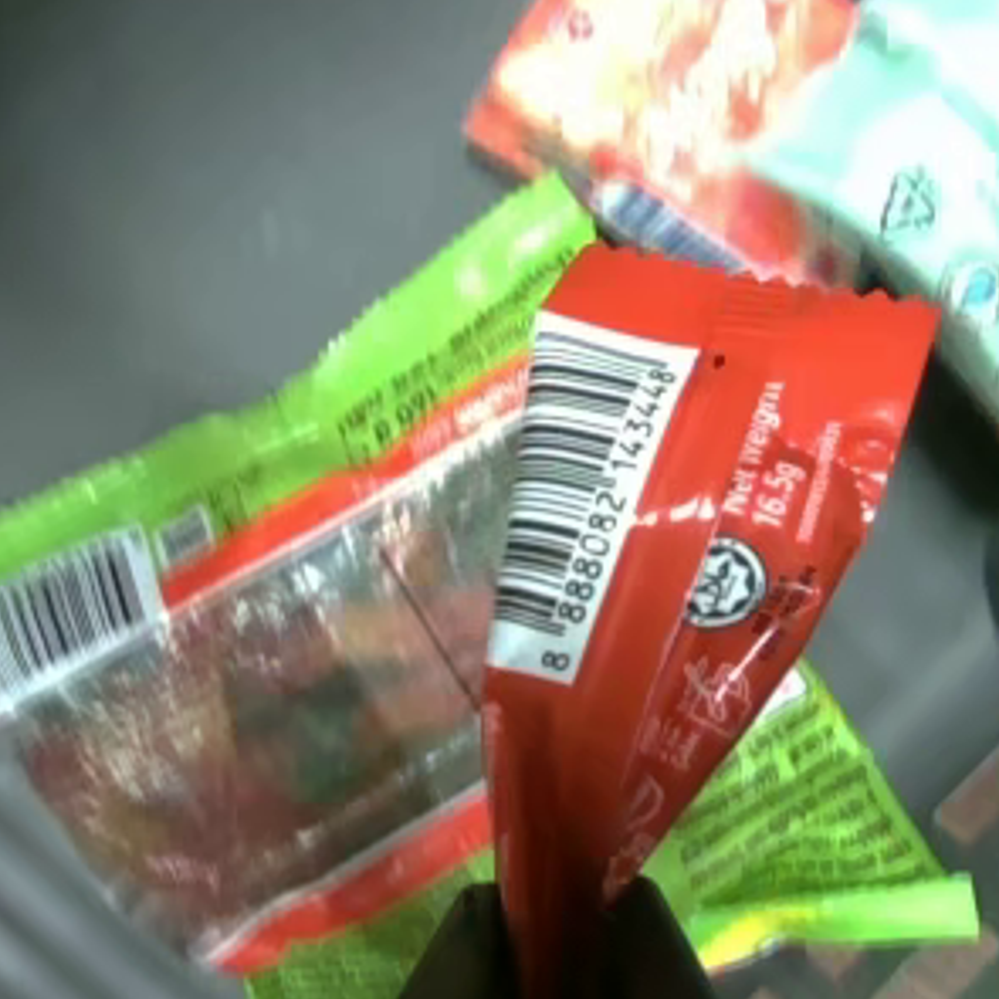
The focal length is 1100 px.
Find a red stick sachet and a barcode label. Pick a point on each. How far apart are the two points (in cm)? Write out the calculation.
Red stick sachet: at (723, 387), depth: about 8.2 cm
Barcode label: at (604, 391), depth: about 8.3 cm
Gap across the image: about 0.9 cm
Depth gap = 8.3 - 8.2 = 0.1 cm
Straight-line distance = sqrt(gap across the image^2 + depth gap^2) = sqrt(0.9^2 + 0.1^2) = 0.9 cm
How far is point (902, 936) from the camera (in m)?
0.188
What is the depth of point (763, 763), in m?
0.193
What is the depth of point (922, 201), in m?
0.165
